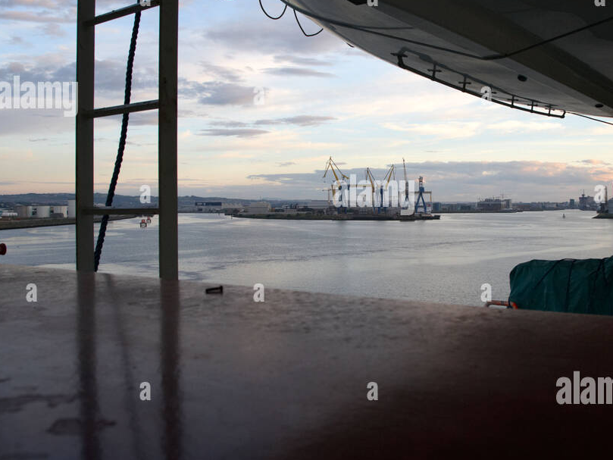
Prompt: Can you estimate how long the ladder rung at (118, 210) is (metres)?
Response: 0.39

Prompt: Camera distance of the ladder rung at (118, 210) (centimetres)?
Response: 355

